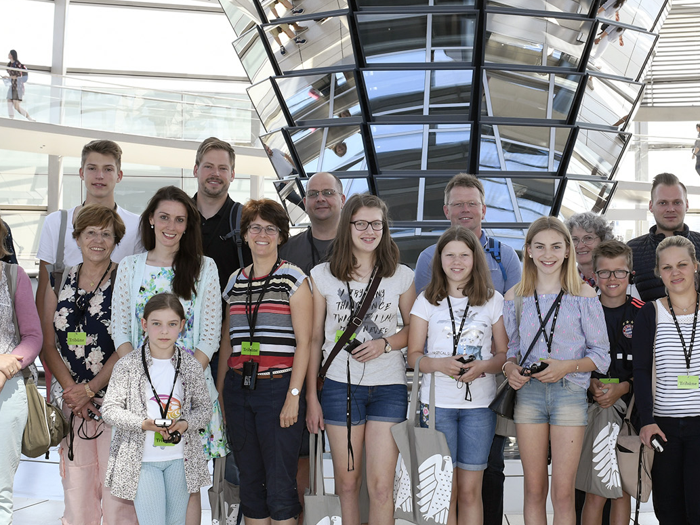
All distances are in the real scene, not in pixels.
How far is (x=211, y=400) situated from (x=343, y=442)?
0.64m

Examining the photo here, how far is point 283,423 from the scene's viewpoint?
4618 millimetres

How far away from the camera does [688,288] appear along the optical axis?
4539 millimetres

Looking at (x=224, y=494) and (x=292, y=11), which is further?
(x=292, y=11)

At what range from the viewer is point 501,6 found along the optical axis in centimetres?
801

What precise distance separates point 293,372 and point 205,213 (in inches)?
54.4

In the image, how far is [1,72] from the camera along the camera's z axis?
23.6m

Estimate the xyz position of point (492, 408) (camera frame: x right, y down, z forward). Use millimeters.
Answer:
(680, 700, 4720)

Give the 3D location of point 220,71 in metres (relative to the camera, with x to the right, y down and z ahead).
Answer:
(-3.47, -5.22, 28.21)

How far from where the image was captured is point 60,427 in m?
5.10

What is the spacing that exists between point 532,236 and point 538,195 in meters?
3.70

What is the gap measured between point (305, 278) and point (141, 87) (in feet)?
69.3

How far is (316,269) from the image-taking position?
4.93 meters

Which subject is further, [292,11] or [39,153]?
[39,153]

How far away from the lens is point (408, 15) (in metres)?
8.09

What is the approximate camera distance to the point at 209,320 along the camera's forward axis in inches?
191

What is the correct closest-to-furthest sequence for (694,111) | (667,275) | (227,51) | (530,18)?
(667,275) < (530,18) < (694,111) < (227,51)

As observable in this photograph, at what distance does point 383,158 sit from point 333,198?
248 cm

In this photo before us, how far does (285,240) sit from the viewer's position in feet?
17.0

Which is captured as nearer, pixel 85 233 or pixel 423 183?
pixel 85 233

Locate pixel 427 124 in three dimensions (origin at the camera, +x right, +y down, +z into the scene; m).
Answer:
(0.63, -1.11, 8.10)

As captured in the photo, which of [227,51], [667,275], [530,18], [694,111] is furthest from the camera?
[227,51]

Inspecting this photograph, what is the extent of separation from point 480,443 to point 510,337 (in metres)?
0.52
